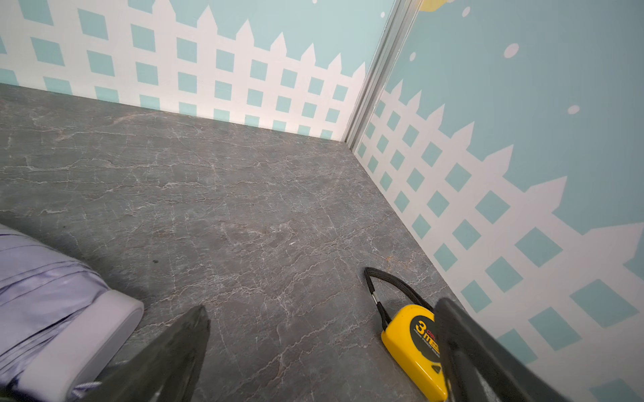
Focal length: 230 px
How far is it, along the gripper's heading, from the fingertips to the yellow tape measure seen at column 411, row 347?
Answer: 5.3 cm.
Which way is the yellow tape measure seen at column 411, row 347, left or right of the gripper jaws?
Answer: Right.
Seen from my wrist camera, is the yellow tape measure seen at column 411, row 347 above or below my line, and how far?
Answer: 10.1 cm down.
